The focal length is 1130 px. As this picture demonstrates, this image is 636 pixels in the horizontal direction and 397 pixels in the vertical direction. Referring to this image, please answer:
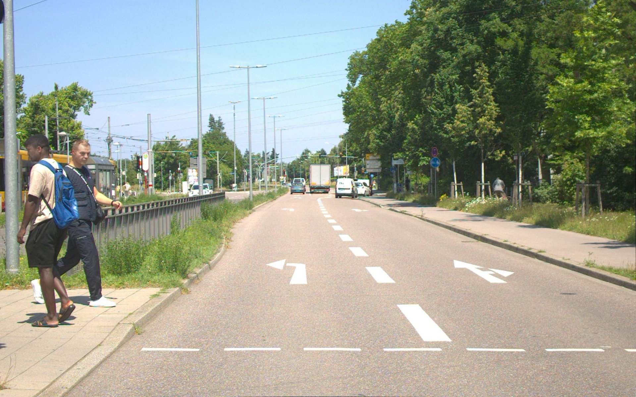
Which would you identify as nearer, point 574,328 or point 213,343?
point 213,343

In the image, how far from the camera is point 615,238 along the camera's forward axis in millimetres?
26214

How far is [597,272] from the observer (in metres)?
17.9

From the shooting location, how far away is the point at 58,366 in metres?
8.85

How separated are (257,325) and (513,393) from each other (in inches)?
160

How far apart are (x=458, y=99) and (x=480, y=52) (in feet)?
8.79

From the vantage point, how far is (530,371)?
8993 mm

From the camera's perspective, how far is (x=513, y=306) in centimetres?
1345

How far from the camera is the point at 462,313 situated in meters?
12.8

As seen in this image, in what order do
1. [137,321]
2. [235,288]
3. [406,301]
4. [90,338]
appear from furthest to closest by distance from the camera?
[235,288] → [406,301] → [137,321] → [90,338]

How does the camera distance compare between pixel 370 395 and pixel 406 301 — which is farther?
pixel 406 301

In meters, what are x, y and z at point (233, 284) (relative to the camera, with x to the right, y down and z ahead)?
(-1.18, 1.28, 16.16)

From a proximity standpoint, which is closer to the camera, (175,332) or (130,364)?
(130,364)

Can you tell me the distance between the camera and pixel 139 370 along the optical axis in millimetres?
9030

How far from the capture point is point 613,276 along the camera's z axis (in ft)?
55.3

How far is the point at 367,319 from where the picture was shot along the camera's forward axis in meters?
12.1

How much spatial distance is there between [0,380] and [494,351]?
4.32 meters

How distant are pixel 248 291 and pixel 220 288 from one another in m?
0.59

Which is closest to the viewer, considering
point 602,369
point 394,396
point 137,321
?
point 394,396

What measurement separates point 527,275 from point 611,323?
20.3 ft

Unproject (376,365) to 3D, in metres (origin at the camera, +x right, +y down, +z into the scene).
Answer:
(0.49, 1.38, 9.20)

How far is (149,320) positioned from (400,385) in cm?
390

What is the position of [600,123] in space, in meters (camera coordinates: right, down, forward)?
(7.74, -1.92, 30.84)
